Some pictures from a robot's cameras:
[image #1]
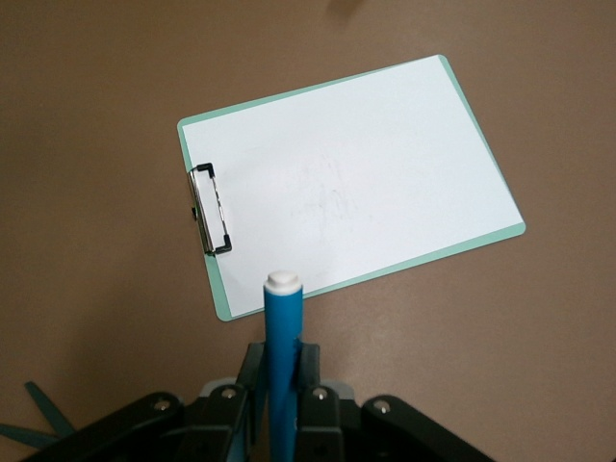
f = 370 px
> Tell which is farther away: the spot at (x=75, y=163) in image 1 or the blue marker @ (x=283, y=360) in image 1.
the spot at (x=75, y=163) in image 1
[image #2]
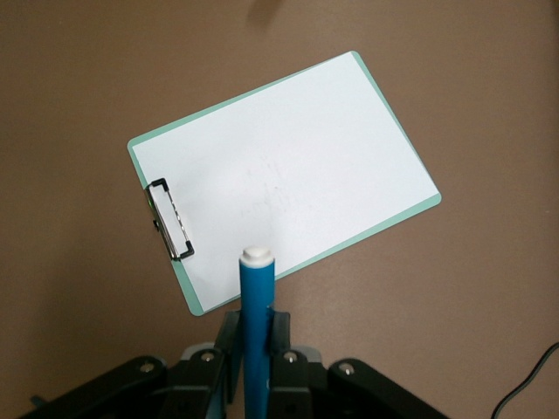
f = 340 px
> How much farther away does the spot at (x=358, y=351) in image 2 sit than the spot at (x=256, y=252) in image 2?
19.9 centimetres
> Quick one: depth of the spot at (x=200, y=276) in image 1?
35.4 centimetres
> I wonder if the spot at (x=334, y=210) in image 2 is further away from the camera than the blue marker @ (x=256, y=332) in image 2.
yes
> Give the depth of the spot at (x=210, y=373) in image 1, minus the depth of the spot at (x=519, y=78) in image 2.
-9.8 centimetres
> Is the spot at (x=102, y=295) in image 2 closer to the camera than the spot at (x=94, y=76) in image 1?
yes
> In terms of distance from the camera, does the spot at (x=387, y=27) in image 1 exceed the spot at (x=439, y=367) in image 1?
yes
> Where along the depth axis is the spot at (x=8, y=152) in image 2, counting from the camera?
40.0 centimetres
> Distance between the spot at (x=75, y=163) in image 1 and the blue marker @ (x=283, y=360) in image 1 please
35.6 centimetres
